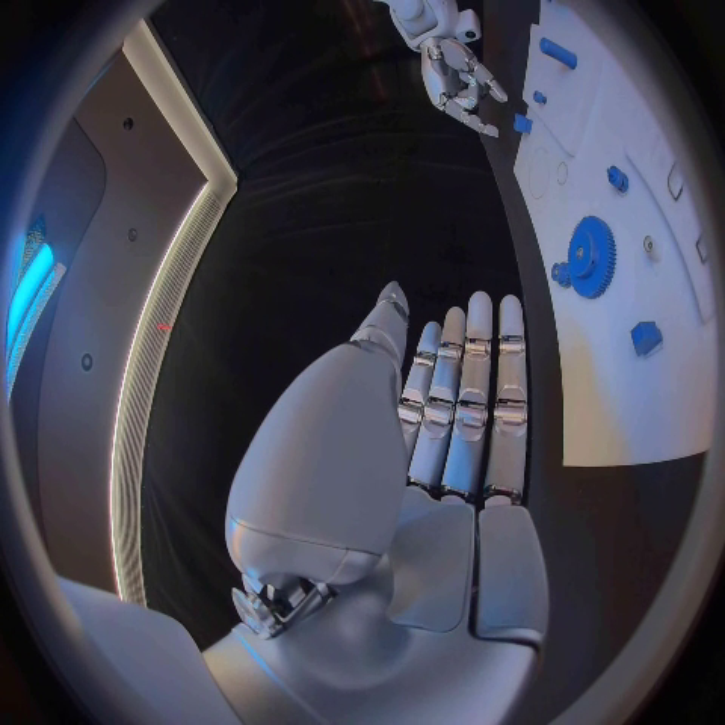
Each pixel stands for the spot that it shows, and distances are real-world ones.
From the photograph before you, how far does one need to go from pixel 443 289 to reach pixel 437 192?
0.39 metres

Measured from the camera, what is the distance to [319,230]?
813 millimetres

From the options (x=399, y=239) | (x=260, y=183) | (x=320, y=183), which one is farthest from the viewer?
(x=260, y=183)

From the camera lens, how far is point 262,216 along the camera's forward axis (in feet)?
3.17

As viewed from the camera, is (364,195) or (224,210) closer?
(364,195)

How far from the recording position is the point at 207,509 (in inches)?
25.54

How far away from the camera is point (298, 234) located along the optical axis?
0.84 meters

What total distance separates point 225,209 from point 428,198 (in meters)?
1.40

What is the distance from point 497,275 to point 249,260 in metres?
1.08

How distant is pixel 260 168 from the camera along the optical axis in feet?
3.63

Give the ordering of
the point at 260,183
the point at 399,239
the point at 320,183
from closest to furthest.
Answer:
1. the point at 399,239
2. the point at 320,183
3. the point at 260,183

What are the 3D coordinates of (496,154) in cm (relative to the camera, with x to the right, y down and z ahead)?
(30.9, -39.9, 33.7)

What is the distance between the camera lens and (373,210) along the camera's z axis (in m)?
0.77

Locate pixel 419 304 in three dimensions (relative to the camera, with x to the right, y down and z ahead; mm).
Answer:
(164, -148, 626)

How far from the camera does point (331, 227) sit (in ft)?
2.62

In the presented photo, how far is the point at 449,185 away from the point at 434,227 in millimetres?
223

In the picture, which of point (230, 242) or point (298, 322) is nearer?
point (298, 322)

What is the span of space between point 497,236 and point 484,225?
2.38 inches

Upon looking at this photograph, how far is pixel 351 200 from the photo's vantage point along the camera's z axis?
0.81 metres

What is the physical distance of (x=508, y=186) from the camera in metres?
0.29

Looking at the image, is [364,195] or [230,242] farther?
[230,242]

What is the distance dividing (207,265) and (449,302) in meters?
1.36

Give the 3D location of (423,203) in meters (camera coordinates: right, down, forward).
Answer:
(0.227, -0.512, 0.714)
